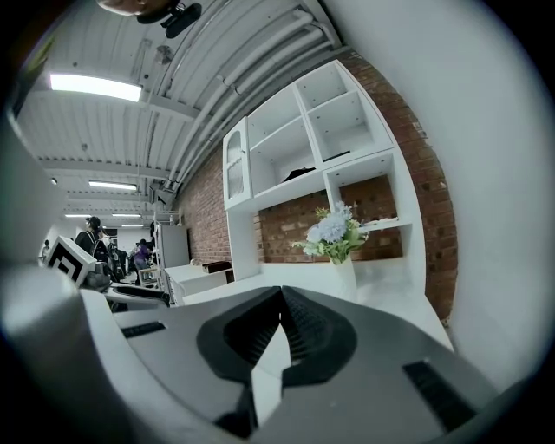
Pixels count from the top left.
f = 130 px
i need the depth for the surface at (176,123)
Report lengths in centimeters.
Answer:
140.0 centimeters.
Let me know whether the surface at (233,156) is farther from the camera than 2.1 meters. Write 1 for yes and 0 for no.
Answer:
0
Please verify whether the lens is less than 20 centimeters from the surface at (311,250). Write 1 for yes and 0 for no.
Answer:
0
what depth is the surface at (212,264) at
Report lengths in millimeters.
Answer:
1281 millimeters.
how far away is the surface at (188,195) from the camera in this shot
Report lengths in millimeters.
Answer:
2451 millimeters.
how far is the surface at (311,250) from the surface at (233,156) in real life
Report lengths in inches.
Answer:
33.2 inches.
